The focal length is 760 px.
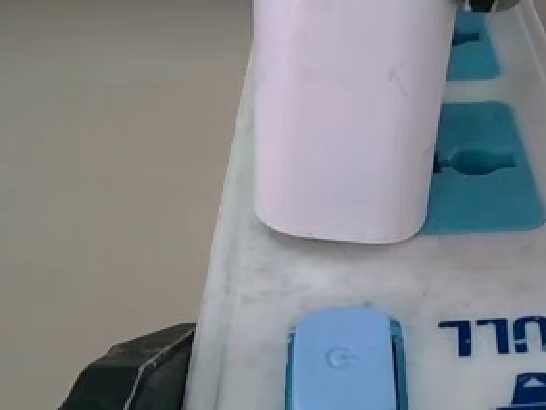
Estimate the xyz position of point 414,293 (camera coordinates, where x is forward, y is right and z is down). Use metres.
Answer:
(0.090, 0.017, 0.011)

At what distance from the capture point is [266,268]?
9.7cm

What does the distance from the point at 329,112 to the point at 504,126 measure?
4.0 centimetres

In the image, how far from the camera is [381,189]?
0.090 m

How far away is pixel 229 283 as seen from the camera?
96mm

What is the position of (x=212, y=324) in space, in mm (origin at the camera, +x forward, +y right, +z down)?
(91, -7, 14)

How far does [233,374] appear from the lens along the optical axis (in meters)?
0.084

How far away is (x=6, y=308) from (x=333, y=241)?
0.074 metres

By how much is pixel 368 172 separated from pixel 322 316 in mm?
18

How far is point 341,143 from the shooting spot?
0.290ft

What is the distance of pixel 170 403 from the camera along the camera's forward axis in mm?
82

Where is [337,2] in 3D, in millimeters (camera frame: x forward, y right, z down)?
(79, 7, -20)

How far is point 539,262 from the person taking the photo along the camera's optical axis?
0.091m

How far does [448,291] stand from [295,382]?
0.024 meters

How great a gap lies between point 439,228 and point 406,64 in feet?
0.081

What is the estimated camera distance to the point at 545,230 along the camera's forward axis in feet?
0.313

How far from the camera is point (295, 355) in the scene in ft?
0.262
